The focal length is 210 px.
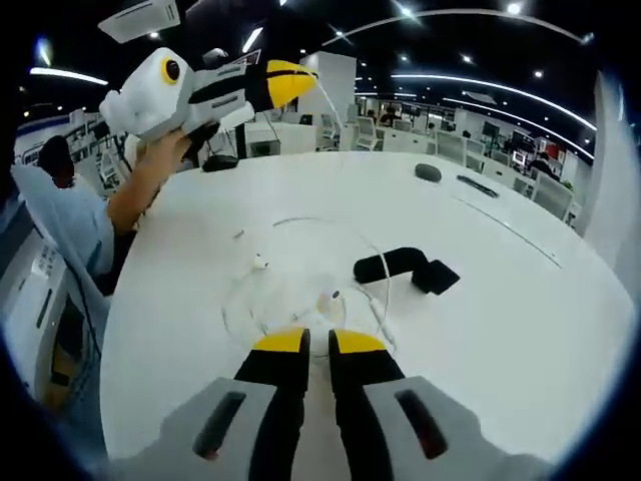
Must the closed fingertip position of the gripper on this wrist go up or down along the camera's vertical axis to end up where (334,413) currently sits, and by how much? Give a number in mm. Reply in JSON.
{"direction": "down", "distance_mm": 36}

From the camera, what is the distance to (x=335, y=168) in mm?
483

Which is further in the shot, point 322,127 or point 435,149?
point 322,127

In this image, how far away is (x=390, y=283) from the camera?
0.171 metres

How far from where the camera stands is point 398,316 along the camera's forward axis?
14.1 cm

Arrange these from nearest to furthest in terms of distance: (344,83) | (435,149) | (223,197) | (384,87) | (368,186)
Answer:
(223,197)
(368,186)
(435,149)
(344,83)
(384,87)

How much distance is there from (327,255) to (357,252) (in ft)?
0.100

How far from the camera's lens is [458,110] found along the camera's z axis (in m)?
3.589

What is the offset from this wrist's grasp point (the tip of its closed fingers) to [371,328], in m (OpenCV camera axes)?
(0.024, 0.005, 0.005)

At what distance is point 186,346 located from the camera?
0.106 metres

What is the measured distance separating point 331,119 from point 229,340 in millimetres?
4430

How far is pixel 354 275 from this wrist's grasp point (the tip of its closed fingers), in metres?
0.059

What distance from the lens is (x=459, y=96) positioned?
10.979 feet

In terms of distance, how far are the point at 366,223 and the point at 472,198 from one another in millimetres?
337

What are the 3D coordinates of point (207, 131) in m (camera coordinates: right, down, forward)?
(-0.114, -0.110, 0.175)

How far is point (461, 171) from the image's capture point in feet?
2.215

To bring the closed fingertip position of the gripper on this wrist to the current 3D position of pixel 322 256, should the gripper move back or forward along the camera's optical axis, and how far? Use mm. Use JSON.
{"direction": "forward", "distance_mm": 71}

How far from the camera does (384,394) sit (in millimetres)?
55

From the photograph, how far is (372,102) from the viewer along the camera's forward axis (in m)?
4.381

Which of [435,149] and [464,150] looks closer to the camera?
[464,150]

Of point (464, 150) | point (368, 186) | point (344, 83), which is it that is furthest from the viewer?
point (344, 83)

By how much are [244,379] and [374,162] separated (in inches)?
24.37

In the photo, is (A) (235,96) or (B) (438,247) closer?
(A) (235,96)

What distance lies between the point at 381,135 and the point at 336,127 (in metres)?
1.234

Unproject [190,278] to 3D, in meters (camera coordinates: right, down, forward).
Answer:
(-0.113, 0.034, 0.161)

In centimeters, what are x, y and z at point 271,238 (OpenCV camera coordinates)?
(-5.0, -0.1, 22.0)

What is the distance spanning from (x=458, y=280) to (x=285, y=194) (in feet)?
0.877
